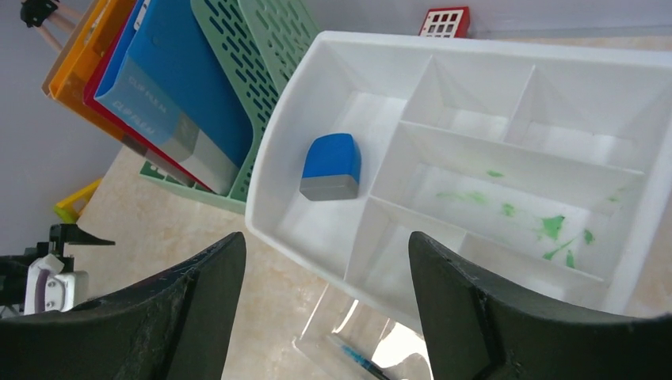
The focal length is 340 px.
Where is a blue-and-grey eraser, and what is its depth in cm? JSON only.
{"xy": [332, 166], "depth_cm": 26.5}
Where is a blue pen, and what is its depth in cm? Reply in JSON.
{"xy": [367, 364], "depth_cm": 40.6}
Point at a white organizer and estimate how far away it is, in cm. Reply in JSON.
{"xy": [512, 134], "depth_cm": 19.8}
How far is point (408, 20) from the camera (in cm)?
60.0
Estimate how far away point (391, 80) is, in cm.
27.2
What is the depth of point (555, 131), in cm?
22.5
